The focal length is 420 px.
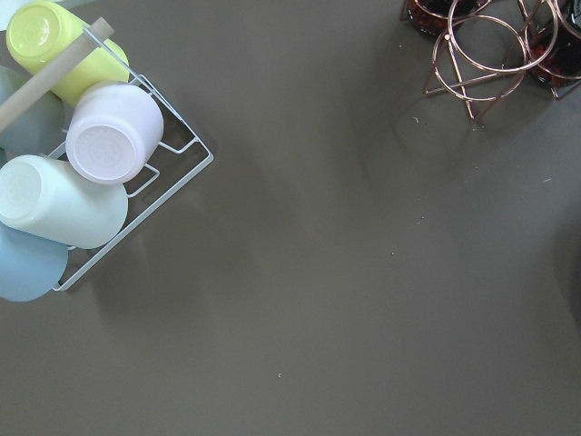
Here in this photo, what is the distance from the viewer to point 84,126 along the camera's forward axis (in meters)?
0.31

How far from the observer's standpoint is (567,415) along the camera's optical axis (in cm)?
40.2

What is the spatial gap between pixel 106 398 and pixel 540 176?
51.0 centimetres

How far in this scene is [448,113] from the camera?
0.45 meters

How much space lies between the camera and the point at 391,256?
1.437ft

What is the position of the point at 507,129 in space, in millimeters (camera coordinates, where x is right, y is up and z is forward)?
(227, 95, 442)

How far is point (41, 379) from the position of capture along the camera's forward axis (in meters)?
0.46

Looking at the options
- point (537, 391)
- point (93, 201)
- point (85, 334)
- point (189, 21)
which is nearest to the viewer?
point (93, 201)

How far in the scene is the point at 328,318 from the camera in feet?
1.43

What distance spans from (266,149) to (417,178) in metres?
0.17

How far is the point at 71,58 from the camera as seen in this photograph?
31.3 cm

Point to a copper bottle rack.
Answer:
(495,54)

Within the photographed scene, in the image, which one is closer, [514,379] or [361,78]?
[514,379]

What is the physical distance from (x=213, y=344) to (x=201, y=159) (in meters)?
0.20

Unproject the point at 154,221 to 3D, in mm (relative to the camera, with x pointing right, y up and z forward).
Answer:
(-151, -1, 469)

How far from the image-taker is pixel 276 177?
0.46 m

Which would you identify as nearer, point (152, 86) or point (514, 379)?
point (514, 379)

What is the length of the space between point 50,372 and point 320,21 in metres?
0.49
